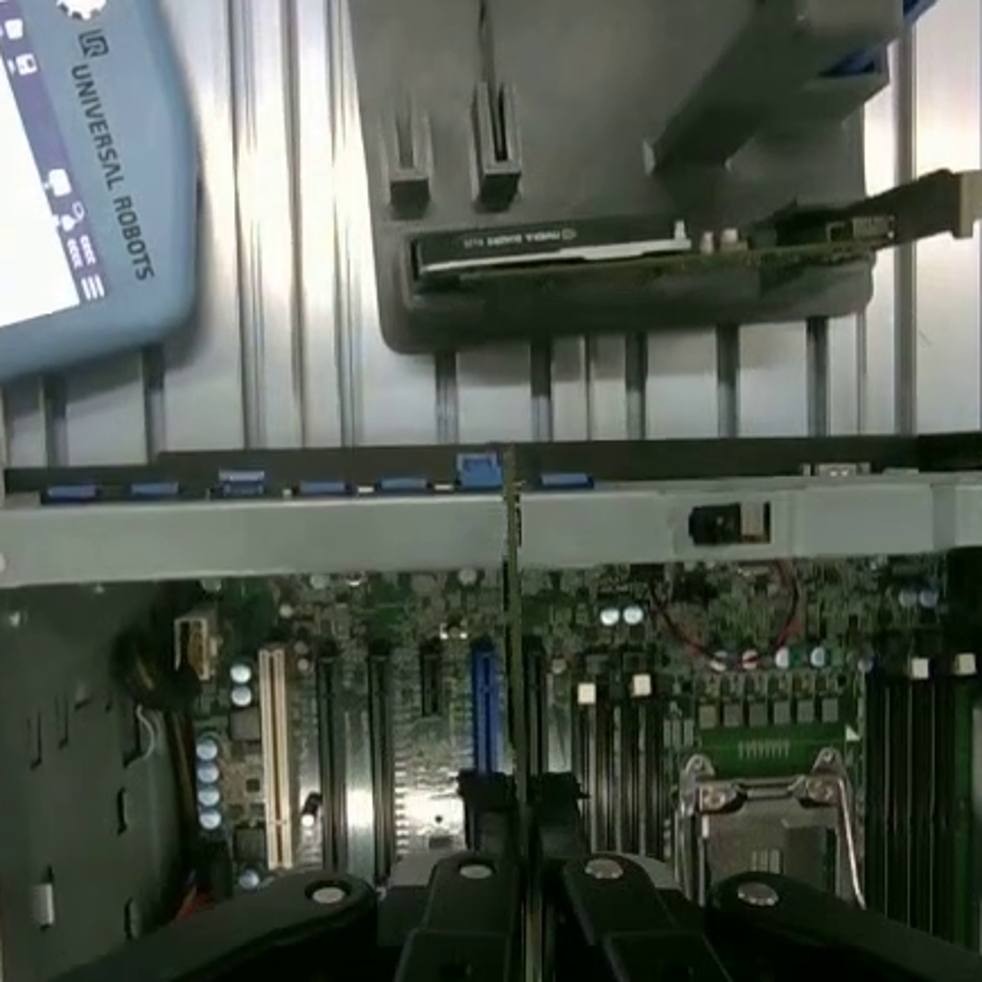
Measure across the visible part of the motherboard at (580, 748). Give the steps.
True size: about 31.4 cm
Edges: (193, 748), (958, 748)
Apparent size = 958 - 193 = 765 px
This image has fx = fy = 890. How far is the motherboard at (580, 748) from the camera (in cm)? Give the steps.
Depth = focal length * true size / apparent size = 890 * 31.4 / 765 = 36.5 cm
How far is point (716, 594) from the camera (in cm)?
35.9
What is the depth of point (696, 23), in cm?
36.1
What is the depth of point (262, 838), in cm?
35.0
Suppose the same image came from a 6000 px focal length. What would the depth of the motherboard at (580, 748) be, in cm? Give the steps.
Depth = focal length * true size / apparent size = 6000 * 31.4 / 765 = 246.3 cm
